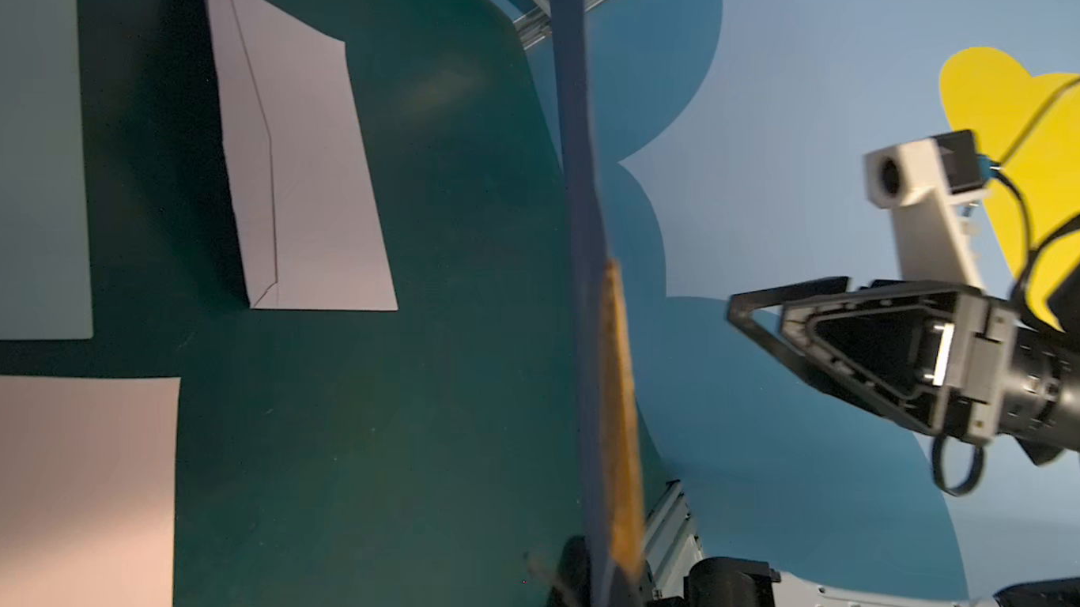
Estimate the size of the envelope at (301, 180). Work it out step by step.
True size ≈ 20.7 cm
Opposite edges: (273, 5), (323, 309)
Size in pixels = sqrt((323 - 273)^2 + (309 - 5)^2) = 308 px
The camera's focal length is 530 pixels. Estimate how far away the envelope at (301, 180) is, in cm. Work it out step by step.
Depth = focal length * true size / size in pixels = 530 * 20.7 / 308 = 35.6 cm
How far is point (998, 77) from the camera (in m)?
0.637
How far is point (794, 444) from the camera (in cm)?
72.3
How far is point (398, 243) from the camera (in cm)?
41.0
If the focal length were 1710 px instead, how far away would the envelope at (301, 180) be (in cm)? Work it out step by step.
Depth = focal length * true size / size in pixels = 1710 * 20.7 / 308 = 114.9 cm
